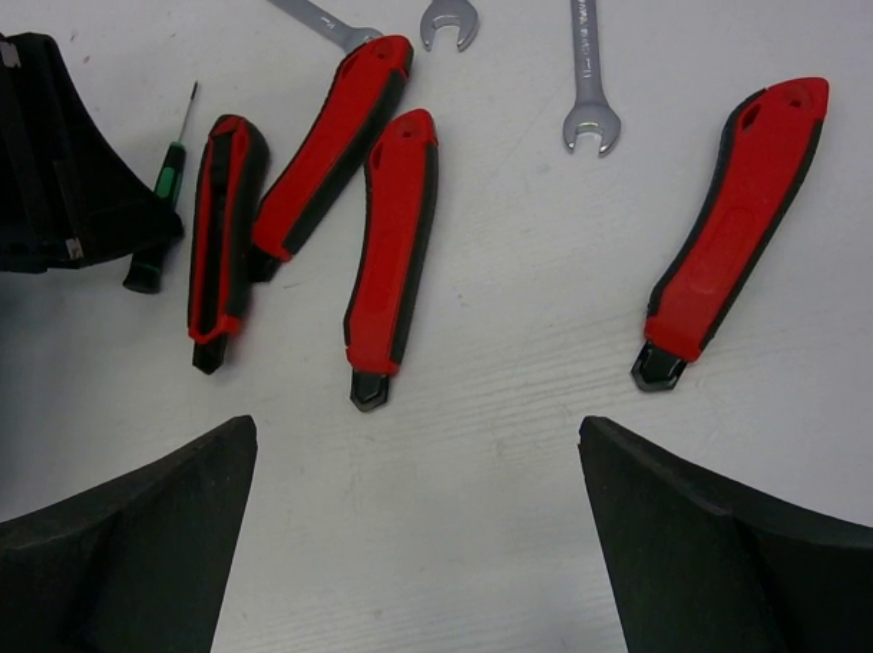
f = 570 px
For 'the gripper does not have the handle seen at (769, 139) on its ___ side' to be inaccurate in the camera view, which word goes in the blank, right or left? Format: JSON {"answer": "right"}
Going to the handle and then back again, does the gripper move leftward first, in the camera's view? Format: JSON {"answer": "no"}
